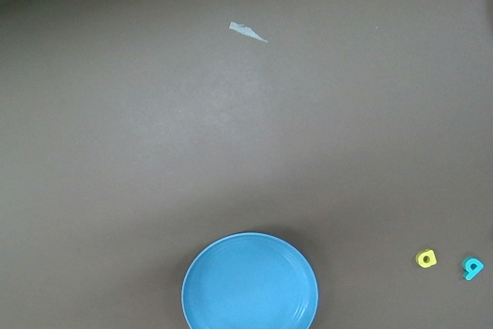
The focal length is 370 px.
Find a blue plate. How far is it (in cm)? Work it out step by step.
Position in the image: (249, 289)
Edge pixels: (182, 296), (317, 296)
Size in pixels = 317 - 182 = 135 px
Physical size ≈ 19.6 cm
Distance from the camera = focal length · physical size / size in pixels = 370 · 19.6 / 135 = 53.7 cm
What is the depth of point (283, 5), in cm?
47.6
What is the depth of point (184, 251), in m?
0.54
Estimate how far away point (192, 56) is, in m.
0.49
